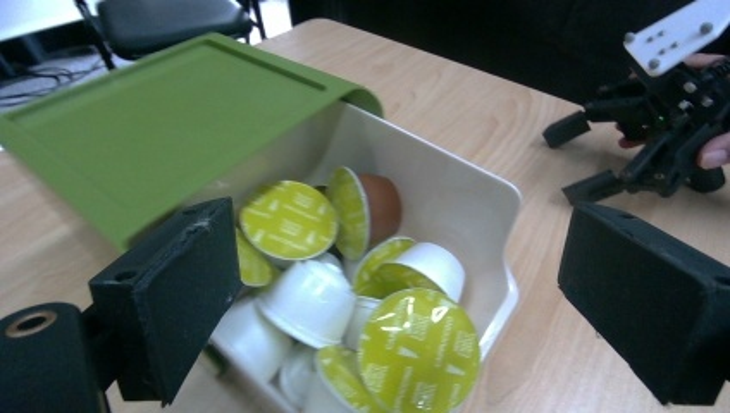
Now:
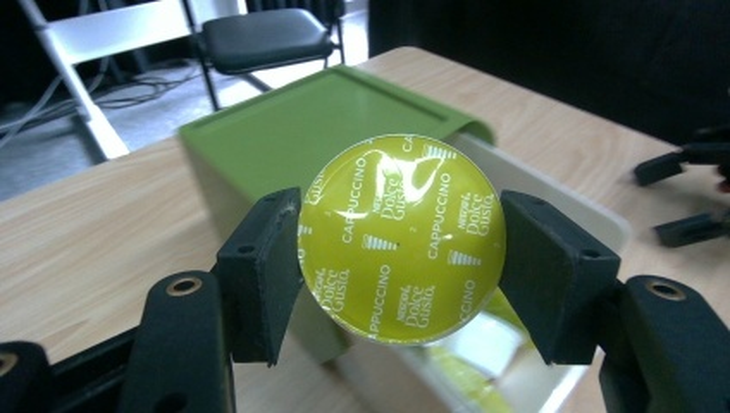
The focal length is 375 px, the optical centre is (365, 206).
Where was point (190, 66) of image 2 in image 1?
[96, 53]
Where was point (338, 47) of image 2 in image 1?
[257, 24]
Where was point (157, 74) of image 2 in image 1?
[58, 65]
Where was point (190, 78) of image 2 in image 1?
[98, 67]
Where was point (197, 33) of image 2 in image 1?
[91, 16]
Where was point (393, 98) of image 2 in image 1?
[271, 69]
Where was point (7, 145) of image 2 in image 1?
out of view
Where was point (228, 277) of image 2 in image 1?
on the gripper
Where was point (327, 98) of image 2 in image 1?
[194, 74]
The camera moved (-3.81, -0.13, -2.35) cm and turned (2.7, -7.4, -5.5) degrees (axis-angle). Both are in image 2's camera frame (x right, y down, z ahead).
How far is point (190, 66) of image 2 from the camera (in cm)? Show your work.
Same point in image 1: (96, 53)
Lens distortion: small
With the camera's turn undone = (96, 53) rotated by (-2.7, 7.4, 5.5) degrees = (181, 63)
Parallax in x = 181 − 190 = -9 px, too small to triangulate
Depth by eye ≈ 195.3 cm
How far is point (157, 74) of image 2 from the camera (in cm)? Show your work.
Same point in image 1: (58, 65)
Lens distortion: small
With the camera's turn undone = (58, 65) rotated by (-2.7, 7.4, 5.5) degrees = (148, 72)
Parallax in x = 148 − 157 = -9 px, too small to triangulate
Depth by eye ≈ 187.6 cm
